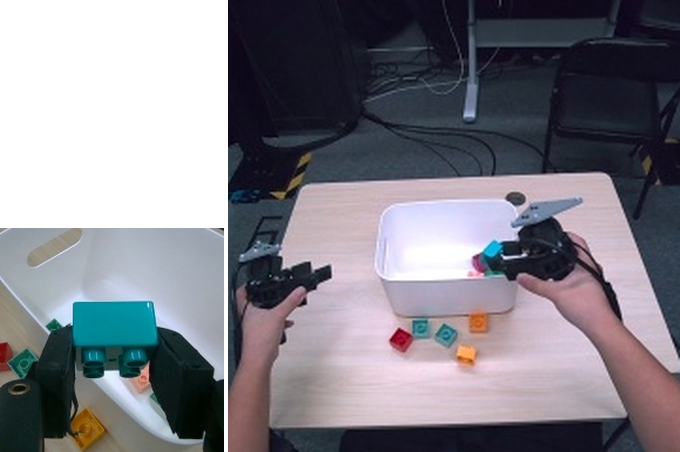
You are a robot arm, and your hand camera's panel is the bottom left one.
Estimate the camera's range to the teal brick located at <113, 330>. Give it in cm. Roughly 9.1 centimetres.
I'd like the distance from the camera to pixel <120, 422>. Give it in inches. Somewhere near 7.4 inches.
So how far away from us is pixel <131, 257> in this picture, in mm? 344 millimetres.
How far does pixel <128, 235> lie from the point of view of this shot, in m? 0.322 metres, roughly.
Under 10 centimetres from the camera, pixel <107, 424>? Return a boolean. false
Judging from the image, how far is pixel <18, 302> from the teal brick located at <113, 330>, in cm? The distance is about 14.0 centimetres.
